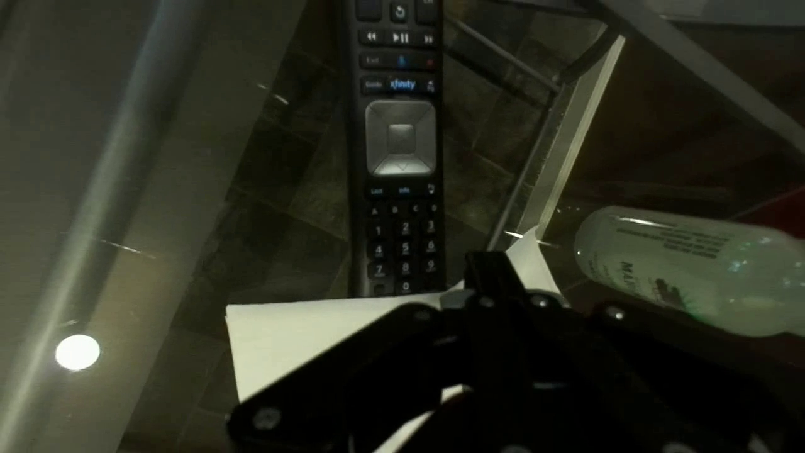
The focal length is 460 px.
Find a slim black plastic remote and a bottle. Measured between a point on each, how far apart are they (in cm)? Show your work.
Slim black plastic remote: at (390, 27), depth ~ 20.4 cm
Bottle: at (717, 269), depth ~ 19.9 cm
Difference across the image ~ 17.7 cm
Depth difference = 20.4 - 19.9 = 0.5 cm
Distance = sqrt(difference across the image**2 + depth difference**2) = sqrt(17.7**2 + 0.5**2) = 17.7 cm
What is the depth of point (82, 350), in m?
0.212
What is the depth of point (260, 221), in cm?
22.5
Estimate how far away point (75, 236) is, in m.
0.203
